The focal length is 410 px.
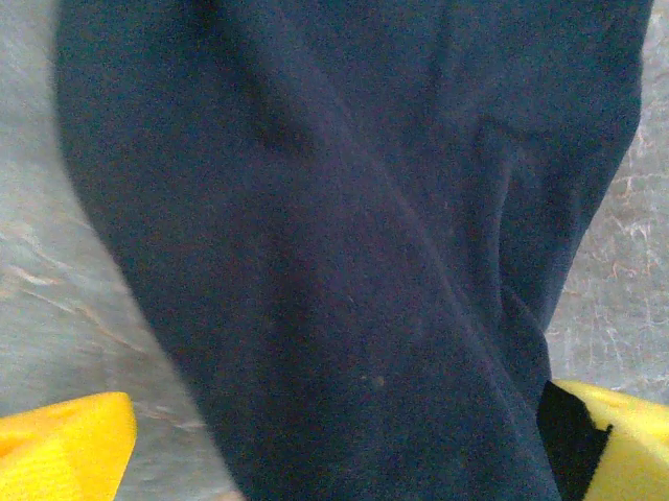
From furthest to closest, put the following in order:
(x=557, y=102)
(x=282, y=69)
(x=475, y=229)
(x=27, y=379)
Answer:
(x=557, y=102), (x=475, y=229), (x=282, y=69), (x=27, y=379)

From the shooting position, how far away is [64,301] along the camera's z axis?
13.5 cm

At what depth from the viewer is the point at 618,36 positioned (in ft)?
0.810

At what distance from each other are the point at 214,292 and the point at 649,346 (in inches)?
9.94

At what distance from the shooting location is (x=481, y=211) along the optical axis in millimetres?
202

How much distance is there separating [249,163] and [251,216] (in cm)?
2.1

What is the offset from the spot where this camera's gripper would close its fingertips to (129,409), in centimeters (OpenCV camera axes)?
(-4.7, 0.2, 0.1)

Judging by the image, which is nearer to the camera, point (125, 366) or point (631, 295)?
point (125, 366)

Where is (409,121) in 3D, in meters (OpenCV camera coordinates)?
(0.038, -0.062, 0.195)

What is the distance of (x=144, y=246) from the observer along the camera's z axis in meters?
0.142

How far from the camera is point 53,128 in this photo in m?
0.140

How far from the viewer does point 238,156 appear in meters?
0.152

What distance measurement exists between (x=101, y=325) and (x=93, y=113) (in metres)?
0.075

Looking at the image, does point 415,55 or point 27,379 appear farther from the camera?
point 415,55

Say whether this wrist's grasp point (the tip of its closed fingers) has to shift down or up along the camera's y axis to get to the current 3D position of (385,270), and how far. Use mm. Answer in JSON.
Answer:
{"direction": "up", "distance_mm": 27}

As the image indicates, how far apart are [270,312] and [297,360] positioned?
0.020 metres

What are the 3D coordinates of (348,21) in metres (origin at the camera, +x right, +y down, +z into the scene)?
(0.009, -0.106, 0.189)

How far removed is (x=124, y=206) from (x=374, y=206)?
0.296 feet

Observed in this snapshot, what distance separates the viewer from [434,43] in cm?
20.7

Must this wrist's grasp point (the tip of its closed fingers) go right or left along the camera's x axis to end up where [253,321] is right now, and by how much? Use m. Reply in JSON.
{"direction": "left", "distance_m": 0.028}

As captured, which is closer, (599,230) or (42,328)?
(42,328)

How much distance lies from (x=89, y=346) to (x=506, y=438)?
0.156 m

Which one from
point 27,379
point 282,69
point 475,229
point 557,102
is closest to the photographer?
point 27,379

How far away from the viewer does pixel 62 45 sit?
144 millimetres

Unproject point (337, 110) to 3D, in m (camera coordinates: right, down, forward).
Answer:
(0.003, -0.058, 0.168)

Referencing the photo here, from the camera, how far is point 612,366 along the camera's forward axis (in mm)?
227

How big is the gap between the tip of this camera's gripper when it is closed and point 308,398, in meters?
0.055
